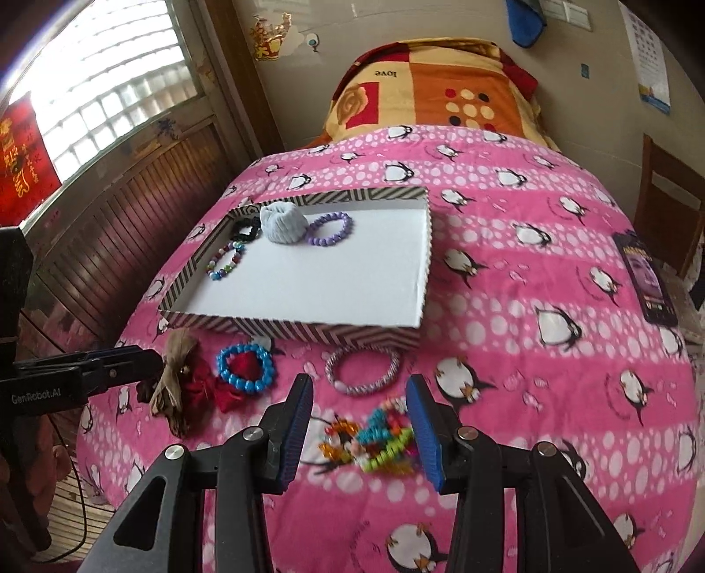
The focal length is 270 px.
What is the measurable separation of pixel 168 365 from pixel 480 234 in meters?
0.39

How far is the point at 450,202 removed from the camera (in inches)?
13.91

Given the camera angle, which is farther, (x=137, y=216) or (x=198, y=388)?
(x=137, y=216)

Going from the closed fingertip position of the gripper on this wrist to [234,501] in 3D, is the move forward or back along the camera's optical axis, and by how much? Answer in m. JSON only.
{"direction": "back", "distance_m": 0.081}

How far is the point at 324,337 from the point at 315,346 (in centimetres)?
2.4

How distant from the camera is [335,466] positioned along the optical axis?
182mm

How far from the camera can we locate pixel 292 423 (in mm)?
86

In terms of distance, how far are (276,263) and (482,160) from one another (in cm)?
38.5

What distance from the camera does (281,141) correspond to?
0.82 m

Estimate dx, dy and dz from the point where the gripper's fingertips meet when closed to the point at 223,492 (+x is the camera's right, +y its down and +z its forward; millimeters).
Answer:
(-34, 8, -79)

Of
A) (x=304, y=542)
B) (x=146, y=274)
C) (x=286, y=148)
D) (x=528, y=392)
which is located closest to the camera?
(x=304, y=542)

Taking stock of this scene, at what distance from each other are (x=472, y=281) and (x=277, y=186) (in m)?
0.43

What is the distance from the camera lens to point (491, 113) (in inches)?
16.49

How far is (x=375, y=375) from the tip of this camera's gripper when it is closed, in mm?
97

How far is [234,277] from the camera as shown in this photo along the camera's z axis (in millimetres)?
346

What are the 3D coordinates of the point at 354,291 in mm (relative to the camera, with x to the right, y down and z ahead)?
(-1, -22, 283)

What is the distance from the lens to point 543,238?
27.7 centimetres

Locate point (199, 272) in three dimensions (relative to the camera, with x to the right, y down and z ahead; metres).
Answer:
(-0.234, -0.061, 0.359)

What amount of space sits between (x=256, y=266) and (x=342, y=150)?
0.34 meters

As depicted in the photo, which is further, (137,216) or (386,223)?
(137,216)

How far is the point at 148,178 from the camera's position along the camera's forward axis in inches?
17.41

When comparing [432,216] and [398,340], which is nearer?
[398,340]

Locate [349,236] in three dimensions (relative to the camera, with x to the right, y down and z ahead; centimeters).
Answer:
(-0.7, -9.8, 34.2)

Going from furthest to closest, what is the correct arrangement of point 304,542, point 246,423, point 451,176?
point 451,176, point 246,423, point 304,542

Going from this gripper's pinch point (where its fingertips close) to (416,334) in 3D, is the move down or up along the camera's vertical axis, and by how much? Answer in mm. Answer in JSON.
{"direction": "up", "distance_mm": 20}

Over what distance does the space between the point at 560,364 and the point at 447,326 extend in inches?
4.49

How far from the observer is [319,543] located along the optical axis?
14.4 cm
